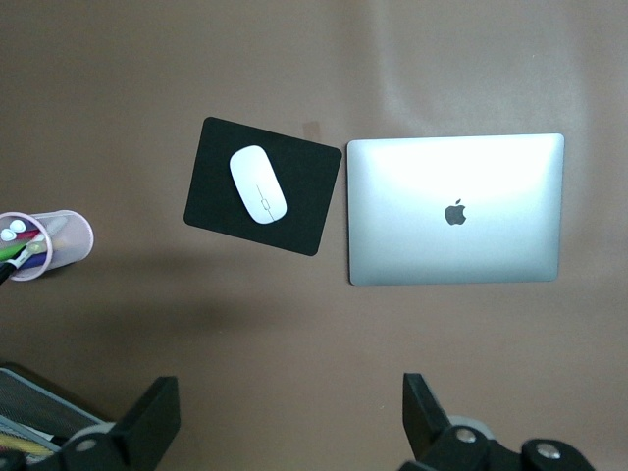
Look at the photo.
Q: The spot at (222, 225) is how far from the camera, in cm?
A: 56.7
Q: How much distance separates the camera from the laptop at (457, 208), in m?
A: 0.544
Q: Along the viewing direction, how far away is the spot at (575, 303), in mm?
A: 562
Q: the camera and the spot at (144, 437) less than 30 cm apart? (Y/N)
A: Y
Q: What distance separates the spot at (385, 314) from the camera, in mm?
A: 576
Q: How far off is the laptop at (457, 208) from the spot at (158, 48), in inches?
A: 19.1
